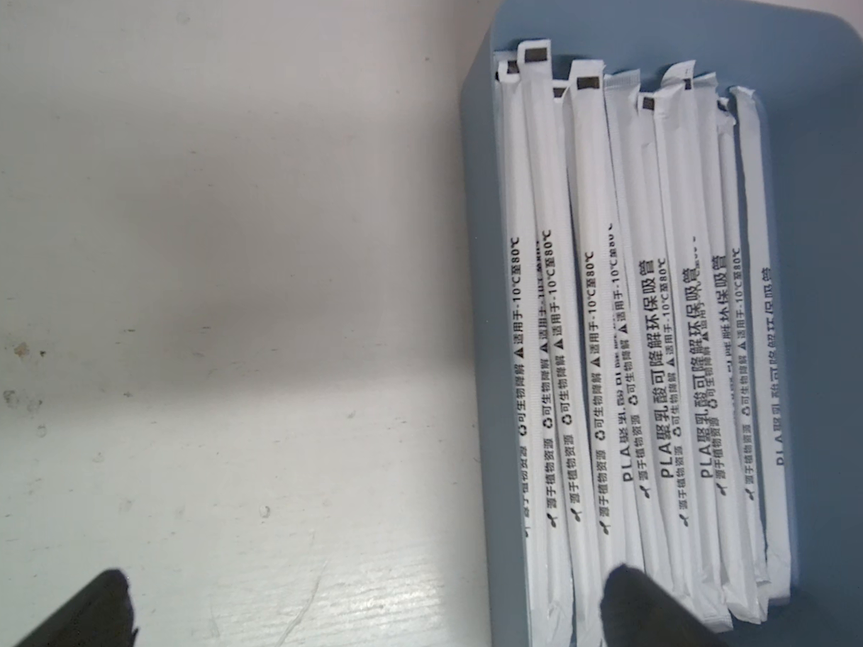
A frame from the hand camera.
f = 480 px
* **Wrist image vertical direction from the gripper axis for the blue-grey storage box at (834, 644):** Down
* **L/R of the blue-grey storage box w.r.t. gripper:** Right
